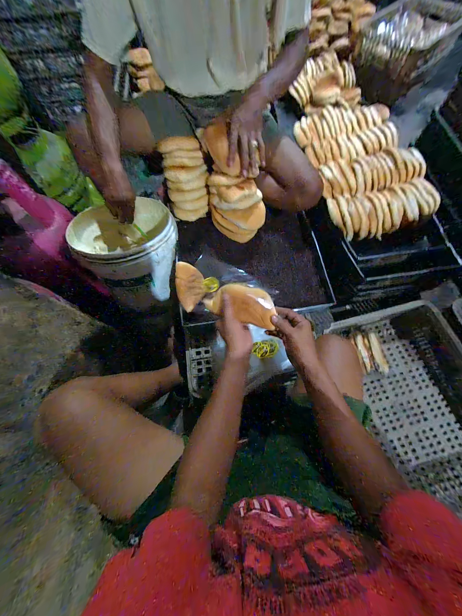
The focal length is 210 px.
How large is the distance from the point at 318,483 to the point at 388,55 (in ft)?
7.083

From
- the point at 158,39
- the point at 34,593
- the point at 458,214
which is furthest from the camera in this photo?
the point at 458,214

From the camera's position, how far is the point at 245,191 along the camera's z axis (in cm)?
59.3

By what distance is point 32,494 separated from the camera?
0.347 m

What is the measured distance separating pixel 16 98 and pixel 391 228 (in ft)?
4.118

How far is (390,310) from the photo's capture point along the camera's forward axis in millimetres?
856

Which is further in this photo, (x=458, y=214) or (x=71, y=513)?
(x=458, y=214)

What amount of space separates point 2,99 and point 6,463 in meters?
0.849

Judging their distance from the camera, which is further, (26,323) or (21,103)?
(21,103)

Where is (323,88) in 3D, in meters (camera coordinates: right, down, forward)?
(0.565, -1.347, 1.273)

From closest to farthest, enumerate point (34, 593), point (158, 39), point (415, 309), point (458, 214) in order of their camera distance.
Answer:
1. point (34, 593)
2. point (158, 39)
3. point (415, 309)
4. point (458, 214)

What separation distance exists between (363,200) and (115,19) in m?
0.897

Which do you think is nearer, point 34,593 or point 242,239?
point 34,593

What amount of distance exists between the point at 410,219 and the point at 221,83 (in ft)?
2.638

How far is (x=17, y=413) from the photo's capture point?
0.338 metres

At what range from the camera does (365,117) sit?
94.8cm

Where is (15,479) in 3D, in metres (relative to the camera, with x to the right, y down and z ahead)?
(-0.336, 0.268, 0.325)

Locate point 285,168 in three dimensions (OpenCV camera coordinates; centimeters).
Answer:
(16.9, -42.7, 63.9)

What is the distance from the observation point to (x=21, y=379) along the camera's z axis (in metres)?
0.347

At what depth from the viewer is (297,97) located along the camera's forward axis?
131.0 cm

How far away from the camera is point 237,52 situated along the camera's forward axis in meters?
0.567

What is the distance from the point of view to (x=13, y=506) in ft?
1.053

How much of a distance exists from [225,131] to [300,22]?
30.9 centimetres
